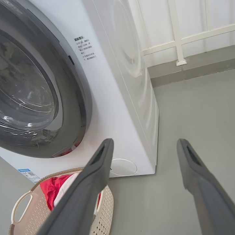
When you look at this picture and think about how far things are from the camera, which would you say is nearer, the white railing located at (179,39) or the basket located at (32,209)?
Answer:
basket
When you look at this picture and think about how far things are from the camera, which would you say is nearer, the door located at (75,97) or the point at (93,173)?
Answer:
point at (93,173)
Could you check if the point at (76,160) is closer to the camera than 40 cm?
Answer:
no
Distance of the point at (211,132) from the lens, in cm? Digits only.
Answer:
62.6
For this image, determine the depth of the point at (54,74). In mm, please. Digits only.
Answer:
370
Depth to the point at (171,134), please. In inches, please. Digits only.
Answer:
28.0
